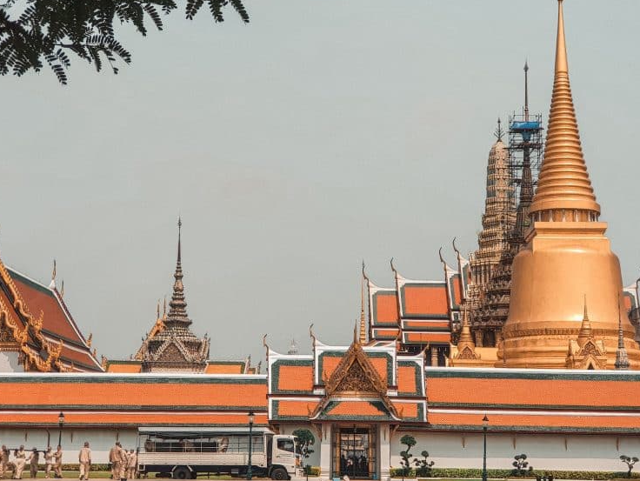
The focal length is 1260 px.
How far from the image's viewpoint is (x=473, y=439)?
41.6 metres

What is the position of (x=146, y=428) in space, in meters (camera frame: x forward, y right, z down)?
(38.21, -5.24, 5.67)

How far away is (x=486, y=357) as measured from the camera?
55.1 metres

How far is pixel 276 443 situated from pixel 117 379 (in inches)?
375

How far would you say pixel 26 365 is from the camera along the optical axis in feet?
154

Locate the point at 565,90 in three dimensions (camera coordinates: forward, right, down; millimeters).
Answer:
(57153, 11103, -6800)

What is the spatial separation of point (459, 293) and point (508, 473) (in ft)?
80.3

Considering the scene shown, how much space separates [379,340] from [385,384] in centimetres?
2266

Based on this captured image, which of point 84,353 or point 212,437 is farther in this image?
point 84,353

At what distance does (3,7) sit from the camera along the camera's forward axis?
5.23 meters

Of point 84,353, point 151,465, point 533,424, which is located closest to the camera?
point 151,465

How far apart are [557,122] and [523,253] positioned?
6063 mm

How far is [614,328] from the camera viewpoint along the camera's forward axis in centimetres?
5319

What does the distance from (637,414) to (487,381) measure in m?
5.06

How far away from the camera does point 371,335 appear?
2452 inches

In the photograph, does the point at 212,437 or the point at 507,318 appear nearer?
the point at 212,437

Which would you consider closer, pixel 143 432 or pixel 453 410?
pixel 143 432

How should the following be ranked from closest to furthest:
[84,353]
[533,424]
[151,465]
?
[151,465] < [533,424] < [84,353]

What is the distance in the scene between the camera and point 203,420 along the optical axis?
42.6 metres

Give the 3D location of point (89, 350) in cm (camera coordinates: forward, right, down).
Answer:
(5678, -1038, 496)

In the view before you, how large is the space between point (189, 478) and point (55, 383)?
443 inches

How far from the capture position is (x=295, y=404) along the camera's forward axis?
40619 mm

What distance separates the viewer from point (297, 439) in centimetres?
3929
